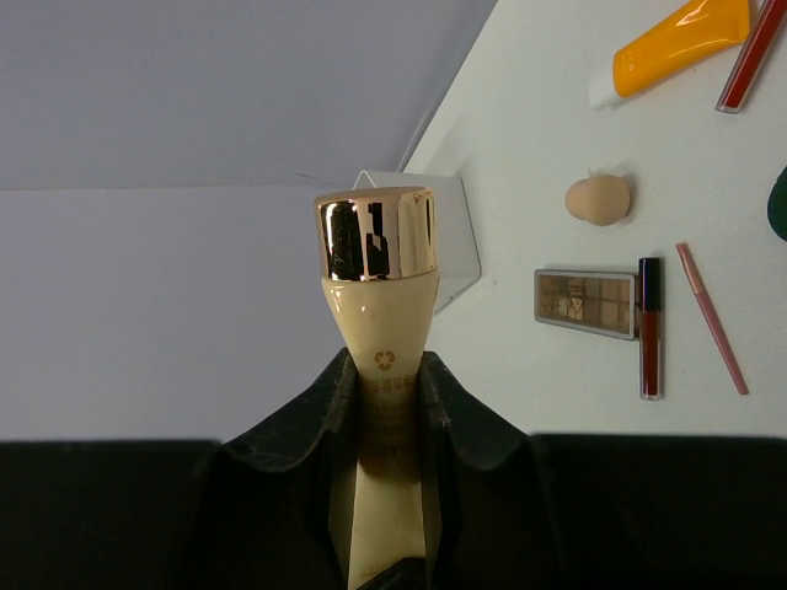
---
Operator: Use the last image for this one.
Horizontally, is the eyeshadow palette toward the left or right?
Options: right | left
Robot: right
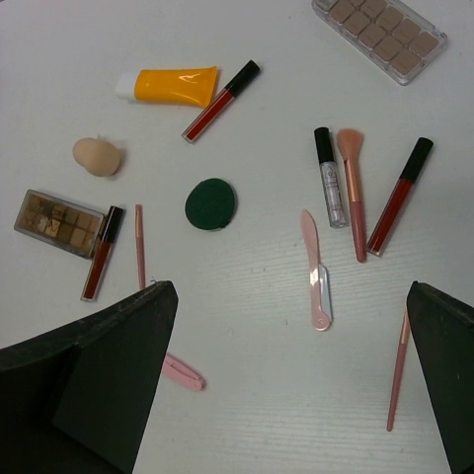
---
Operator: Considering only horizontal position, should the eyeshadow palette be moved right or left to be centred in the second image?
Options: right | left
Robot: right
